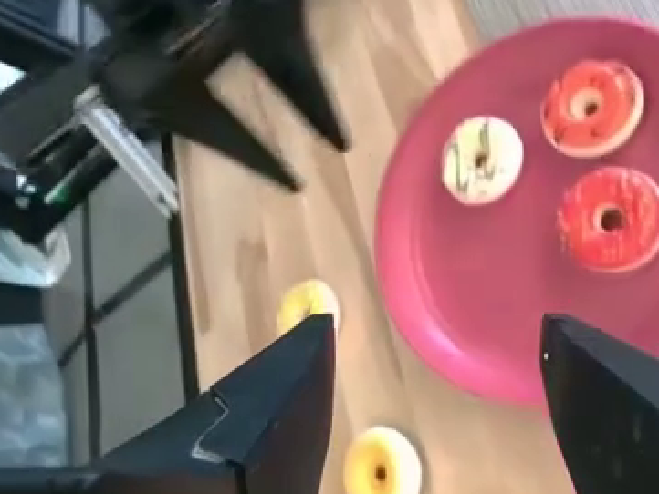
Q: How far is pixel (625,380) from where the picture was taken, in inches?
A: About 3 inches
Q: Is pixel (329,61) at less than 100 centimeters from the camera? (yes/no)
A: Yes
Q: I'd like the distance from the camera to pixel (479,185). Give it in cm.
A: About 31 centimeters
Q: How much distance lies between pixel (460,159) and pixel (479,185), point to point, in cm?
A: About 2 centimeters
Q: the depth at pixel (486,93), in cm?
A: About 33 centimeters
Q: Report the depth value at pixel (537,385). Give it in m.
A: About 0.28 meters
